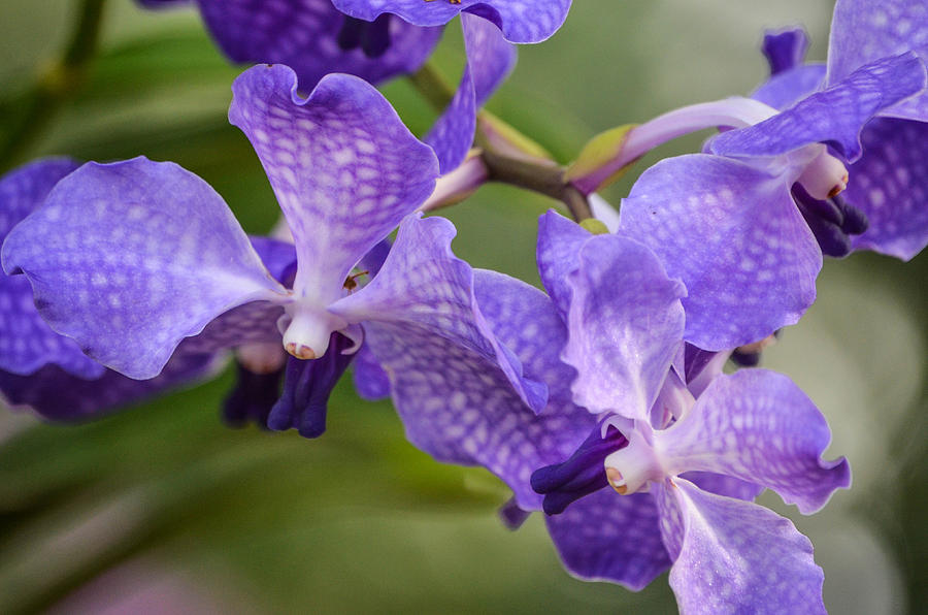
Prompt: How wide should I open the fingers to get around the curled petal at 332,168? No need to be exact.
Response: Roughly 3 centimetres

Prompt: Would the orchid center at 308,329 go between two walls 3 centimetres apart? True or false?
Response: True

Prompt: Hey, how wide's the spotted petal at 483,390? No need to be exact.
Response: Roughly 3 centimetres

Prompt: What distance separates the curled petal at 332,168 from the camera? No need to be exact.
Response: Roughly 25 centimetres

